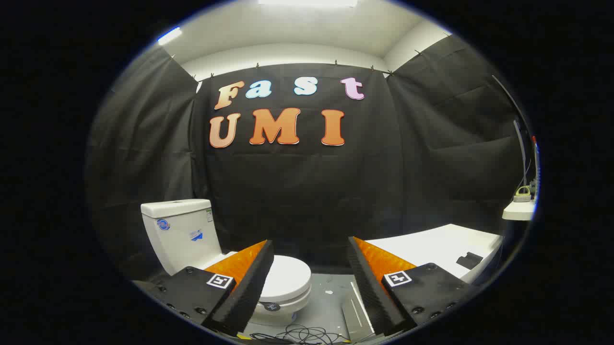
From where the picture was taken, the surface at (368, 196) is about one hundred seven centimetres away.
From where the picture was taken, the surface at (348, 235) is about one hundred nine centimetres away.
From where the picture was taken, the surface at (250, 172) is about one hundred twelve centimetres away.
From where the picture was taken, the surface at (432, 143) is about eighty-five centimetres away.
From where the picture was taken, the surface at (184, 189) is about one hundred three centimetres away.
From where the picture was taken, the surface at (422, 191) is about ninety-three centimetres away.
